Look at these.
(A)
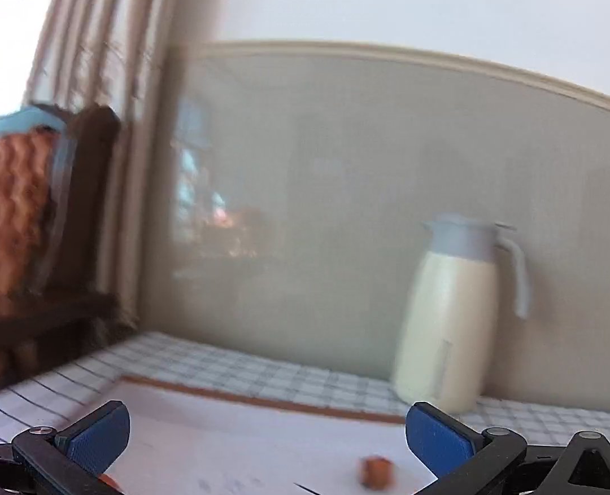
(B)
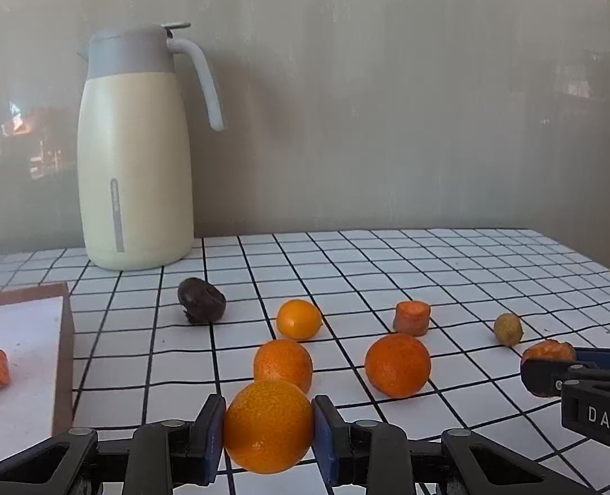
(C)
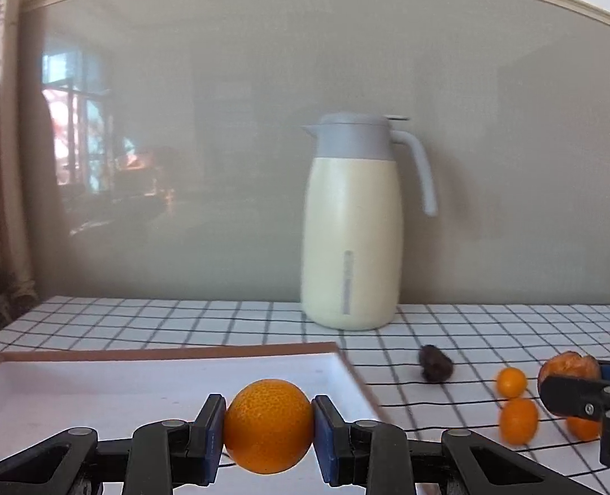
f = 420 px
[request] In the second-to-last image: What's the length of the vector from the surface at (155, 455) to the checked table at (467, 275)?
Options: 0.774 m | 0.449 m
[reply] 0.449 m
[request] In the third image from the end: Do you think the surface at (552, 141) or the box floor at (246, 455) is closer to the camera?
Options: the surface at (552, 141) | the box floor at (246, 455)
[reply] the box floor at (246, 455)
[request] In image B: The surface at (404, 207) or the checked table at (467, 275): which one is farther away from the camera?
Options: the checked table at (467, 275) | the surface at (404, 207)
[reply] the surface at (404, 207)
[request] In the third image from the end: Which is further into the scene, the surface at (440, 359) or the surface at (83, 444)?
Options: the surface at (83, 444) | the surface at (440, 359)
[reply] the surface at (440, 359)
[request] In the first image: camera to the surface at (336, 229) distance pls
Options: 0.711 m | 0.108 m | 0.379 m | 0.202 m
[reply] 0.711 m
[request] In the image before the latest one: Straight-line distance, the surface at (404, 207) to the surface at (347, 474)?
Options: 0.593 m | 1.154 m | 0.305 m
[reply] 0.593 m
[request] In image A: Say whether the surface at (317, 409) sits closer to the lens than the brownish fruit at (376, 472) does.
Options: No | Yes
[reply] No
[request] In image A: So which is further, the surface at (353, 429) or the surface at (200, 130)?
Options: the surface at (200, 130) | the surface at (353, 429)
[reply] the surface at (200, 130)
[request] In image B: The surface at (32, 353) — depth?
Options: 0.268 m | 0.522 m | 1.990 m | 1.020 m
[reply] 0.268 m
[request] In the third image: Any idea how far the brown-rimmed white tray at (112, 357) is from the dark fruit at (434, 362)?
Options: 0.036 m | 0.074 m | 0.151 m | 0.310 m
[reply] 0.310 m
